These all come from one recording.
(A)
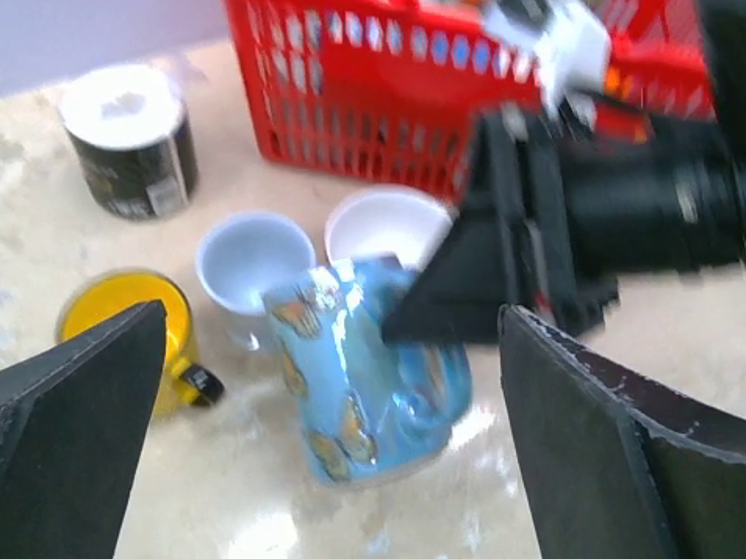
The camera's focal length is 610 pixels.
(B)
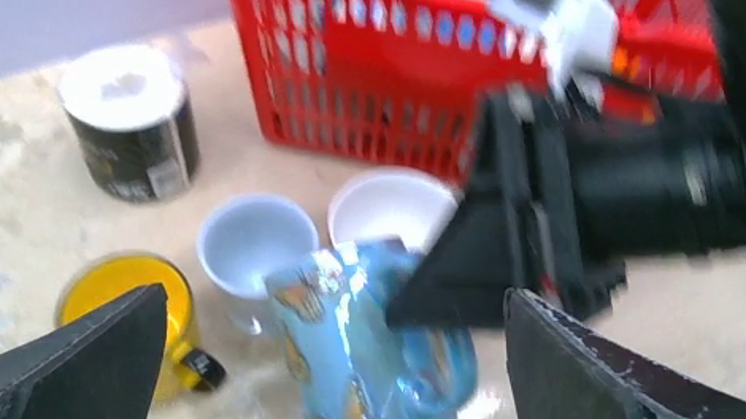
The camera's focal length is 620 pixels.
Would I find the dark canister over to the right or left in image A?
left
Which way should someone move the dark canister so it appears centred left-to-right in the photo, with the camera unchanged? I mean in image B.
right
